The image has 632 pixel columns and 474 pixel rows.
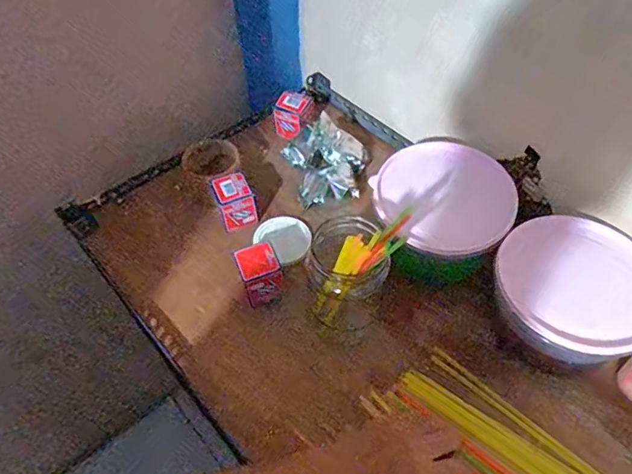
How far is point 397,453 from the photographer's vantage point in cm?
53.3

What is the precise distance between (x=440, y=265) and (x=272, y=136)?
0.41 meters

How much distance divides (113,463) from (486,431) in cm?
43.5

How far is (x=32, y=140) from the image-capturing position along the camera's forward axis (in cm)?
60.7

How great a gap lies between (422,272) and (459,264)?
49mm

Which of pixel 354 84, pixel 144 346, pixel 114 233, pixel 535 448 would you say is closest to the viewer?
pixel 535 448

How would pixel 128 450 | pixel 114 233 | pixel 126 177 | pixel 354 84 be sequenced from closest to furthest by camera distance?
pixel 128 450, pixel 114 233, pixel 126 177, pixel 354 84

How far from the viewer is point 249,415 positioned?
59.7 cm

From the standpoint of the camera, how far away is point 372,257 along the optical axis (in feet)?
1.62

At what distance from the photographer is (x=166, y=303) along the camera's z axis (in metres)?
0.67

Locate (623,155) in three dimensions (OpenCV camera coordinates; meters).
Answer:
(0.380, -0.101, 0.560)

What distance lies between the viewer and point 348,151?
0.78 meters

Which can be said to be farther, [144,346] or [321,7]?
[321,7]

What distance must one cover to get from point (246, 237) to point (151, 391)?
0.818 ft

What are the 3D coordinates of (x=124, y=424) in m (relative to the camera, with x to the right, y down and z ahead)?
(-0.230, 0.226, 0.587)

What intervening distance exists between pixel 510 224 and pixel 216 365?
1.392 feet

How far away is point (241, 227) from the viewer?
0.73 m

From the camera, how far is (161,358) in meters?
0.62

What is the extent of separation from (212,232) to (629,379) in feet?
1.96

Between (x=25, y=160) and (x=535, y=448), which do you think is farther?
(x=25, y=160)

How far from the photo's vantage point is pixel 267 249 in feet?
2.10

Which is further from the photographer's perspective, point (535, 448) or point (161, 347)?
point (161, 347)

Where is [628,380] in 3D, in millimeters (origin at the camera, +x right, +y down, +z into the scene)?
(382, 176, 553)
